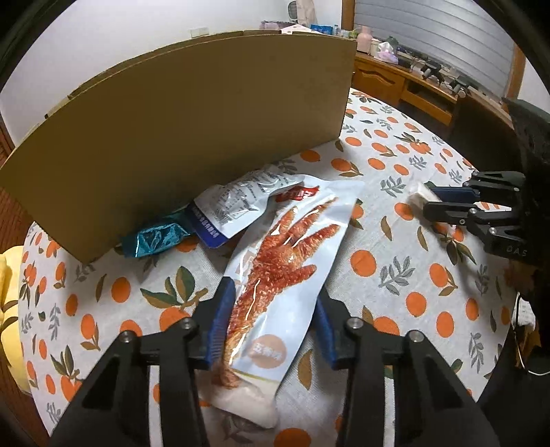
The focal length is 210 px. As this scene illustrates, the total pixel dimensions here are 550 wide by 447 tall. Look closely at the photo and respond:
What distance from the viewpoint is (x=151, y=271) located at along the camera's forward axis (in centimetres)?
13.3

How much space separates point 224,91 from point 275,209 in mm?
88

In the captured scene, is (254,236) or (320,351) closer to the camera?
(320,351)

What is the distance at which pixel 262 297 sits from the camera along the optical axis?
10.9 centimetres

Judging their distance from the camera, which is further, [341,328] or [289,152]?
[289,152]

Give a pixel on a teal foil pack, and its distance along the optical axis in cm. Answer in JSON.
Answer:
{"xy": [154, 238], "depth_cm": 13.2}

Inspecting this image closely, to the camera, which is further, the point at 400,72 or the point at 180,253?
the point at 400,72

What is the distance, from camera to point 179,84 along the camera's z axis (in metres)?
0.092

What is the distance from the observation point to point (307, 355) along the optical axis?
0.104 m

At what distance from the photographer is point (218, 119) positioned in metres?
0.127

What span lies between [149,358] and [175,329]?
0.058ft

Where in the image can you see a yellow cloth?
(6, 308)

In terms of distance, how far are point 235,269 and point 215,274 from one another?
0.064 feet

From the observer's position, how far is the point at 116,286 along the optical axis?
0.125 meters

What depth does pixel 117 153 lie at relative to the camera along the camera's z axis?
3.81 inches

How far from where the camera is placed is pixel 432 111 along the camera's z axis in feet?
2.578

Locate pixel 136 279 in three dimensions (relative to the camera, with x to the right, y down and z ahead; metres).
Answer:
(-0.101, 0.038, 0.129)

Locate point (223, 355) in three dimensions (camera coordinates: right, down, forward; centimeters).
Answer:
(-2.7, 6.7, 9.5)
